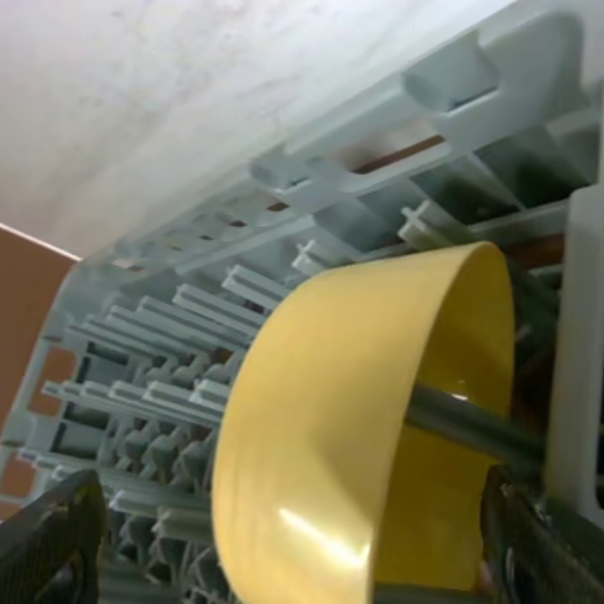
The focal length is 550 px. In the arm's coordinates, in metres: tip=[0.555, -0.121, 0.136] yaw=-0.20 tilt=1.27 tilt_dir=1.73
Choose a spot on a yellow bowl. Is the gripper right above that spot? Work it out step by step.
Yellow bowl: pixel (331, 453)
Going straight down, the gripper lands at: (359, 515)
Gap right in the image ~ -0.005 m
Gap up in the image ~ 0.013 m
Image right, in the arm's axes = (cos(yaw), sin(yaw)) = (cos(-0.20), sin(-0.20)) = (0.980, -0.199)
Image up, in the arm's axes = (-sin(yaw), cos(yaw)) = (0.199, 0.980)
Move = gap right * image right + gap up * image up = -0.005 * (0.980, -0.199) + 0.013 * (0.199, 0.980) = (-0.002, 0.014) m
Goal = tip + move = (0.555, -0.121) + (-0.002, 0.014) = (0.553, -0.107) m
Distance to move = sqrt((-0.002)**2 + 0.014**2) = 0.014 m
Lined up (within 0.02 m)? 0.014 < 0.02, so yes
